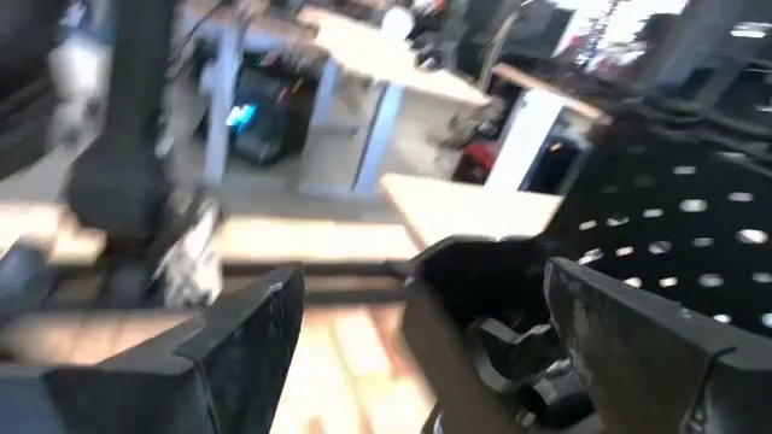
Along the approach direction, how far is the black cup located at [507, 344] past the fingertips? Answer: 59 millimetres
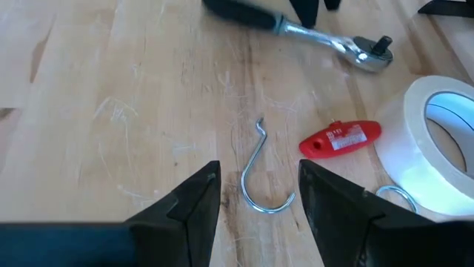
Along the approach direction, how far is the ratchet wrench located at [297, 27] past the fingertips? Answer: 164 millimetres
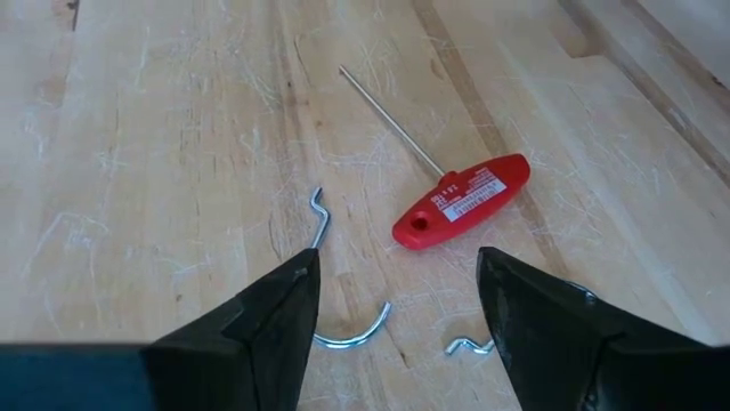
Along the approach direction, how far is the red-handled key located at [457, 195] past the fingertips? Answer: 62 millimetres
